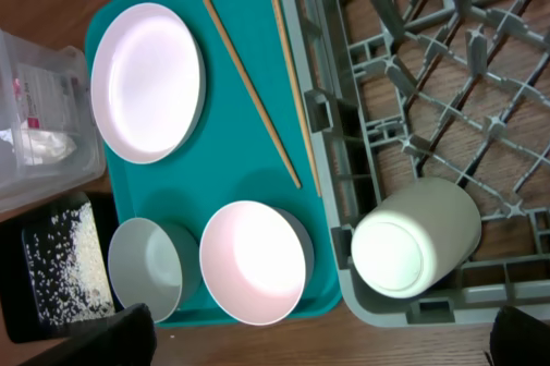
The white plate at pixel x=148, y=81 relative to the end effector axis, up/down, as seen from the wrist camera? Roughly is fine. Up: 19 millimetres.
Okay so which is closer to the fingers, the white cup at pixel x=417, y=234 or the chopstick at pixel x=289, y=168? The white cup.
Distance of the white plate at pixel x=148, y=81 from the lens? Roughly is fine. Approximately 433 millimetres.
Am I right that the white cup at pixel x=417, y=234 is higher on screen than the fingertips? Yes.
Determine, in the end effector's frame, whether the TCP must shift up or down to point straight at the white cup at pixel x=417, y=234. Down.
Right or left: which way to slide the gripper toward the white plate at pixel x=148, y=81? Left.
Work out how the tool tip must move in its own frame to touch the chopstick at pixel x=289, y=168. Left: 35 millimetres, down: 54 millimetres, forward: 265 millimetres.
